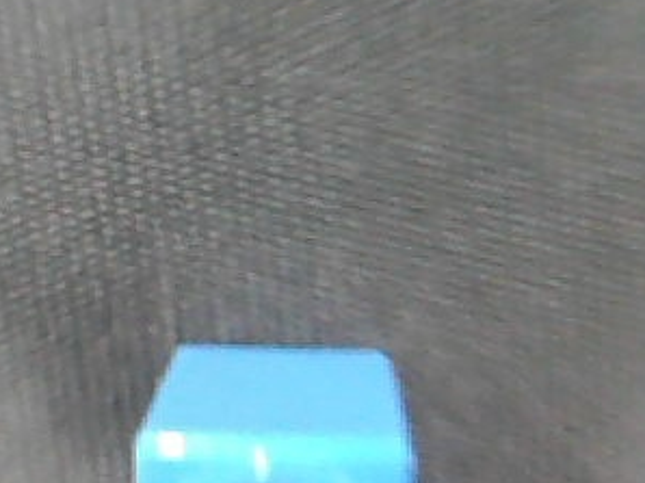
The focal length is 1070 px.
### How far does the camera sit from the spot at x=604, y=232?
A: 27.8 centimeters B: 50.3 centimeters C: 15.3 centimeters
C

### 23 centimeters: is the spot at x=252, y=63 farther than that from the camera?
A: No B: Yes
A

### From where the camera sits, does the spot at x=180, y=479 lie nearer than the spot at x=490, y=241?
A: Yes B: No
A

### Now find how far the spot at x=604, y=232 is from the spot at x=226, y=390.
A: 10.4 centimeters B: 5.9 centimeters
B

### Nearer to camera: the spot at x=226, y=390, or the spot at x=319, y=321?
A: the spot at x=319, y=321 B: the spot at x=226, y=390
B

